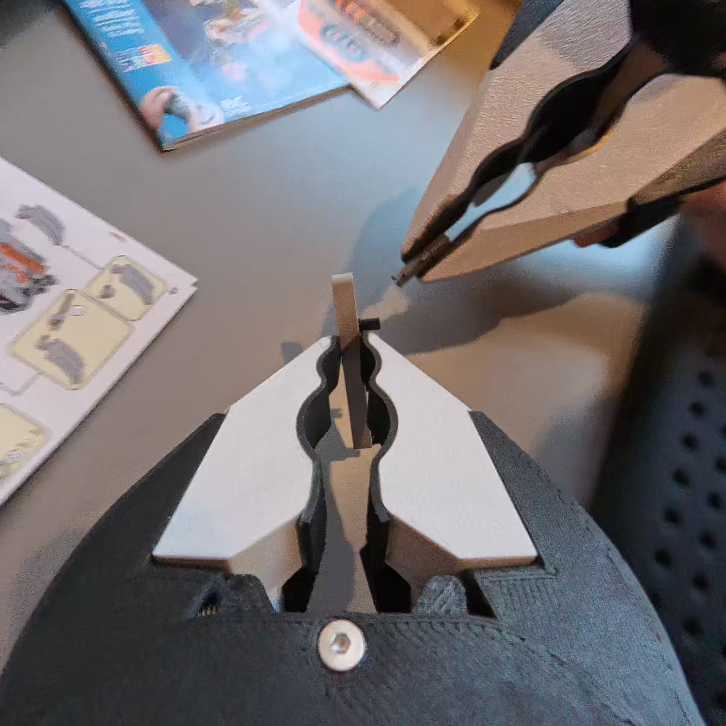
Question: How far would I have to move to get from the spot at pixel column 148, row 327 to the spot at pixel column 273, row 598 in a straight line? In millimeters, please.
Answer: ~144 mm

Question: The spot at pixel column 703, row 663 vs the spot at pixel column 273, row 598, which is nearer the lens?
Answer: Going with the spot at pixel column 273, row 598.

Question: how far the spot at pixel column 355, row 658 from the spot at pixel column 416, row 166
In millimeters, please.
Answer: My estimate is 255 mm.

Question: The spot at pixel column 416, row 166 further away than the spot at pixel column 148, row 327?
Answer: yes

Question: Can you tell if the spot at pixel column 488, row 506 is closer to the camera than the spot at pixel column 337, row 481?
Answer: yes

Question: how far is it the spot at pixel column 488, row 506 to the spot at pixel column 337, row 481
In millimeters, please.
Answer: Roughly 117 mm in a straight line.

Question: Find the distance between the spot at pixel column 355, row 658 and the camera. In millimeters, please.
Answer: Roughly 49 mm from the viewpoint.

